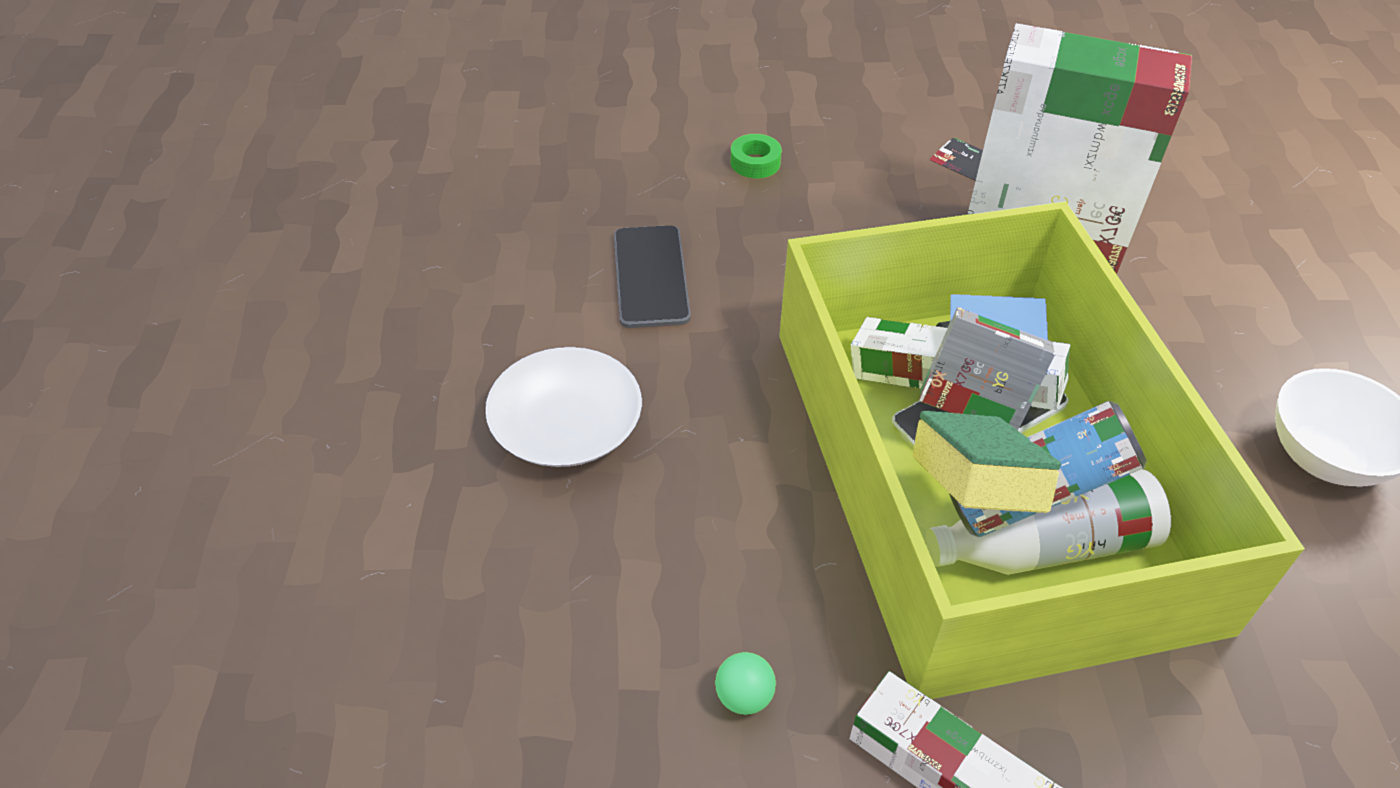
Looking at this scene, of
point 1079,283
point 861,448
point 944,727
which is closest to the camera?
point 944,727

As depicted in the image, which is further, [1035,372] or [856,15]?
[856,15]

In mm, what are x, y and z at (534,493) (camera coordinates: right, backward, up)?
(-139, -920, -83)

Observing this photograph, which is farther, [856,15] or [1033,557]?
[856,15]

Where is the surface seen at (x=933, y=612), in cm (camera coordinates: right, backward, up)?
(15.4, -72.6, -14.5)

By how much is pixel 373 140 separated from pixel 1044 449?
2.737 feet

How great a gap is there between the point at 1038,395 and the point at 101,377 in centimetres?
83.4

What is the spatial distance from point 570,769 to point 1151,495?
0.48 meters

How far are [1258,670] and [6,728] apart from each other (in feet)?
2.99

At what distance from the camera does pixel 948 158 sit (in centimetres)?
122.8

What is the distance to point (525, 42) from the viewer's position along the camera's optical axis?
138.0 cm

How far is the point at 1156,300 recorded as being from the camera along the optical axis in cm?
108.1

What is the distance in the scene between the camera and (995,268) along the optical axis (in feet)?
3.36

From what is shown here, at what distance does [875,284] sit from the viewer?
3.303 ft

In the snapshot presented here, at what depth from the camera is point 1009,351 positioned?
86.9 centimetres

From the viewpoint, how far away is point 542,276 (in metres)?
1.10

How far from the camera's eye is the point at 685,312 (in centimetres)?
105.2
